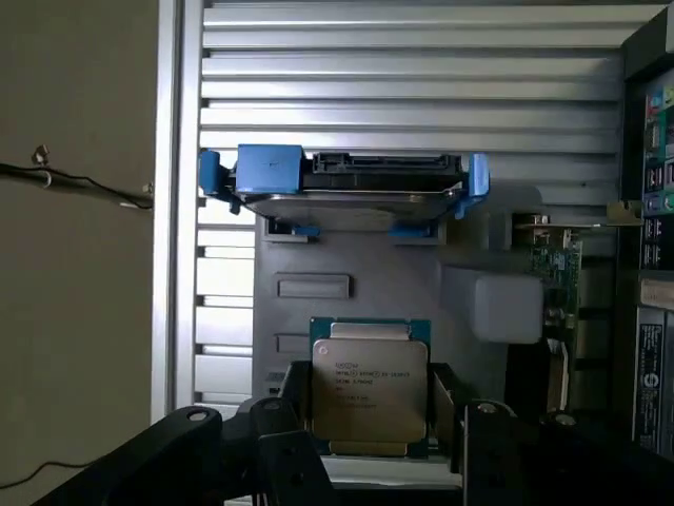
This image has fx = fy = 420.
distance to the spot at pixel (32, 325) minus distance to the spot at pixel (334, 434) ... 43.0 inches
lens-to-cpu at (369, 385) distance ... 5.3 inches
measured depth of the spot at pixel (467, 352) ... 12.1 inches
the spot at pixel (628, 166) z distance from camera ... 11.3 inches
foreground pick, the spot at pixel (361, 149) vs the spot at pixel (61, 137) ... The spot at pixel (361, 149)
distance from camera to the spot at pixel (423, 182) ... 6.5 inches
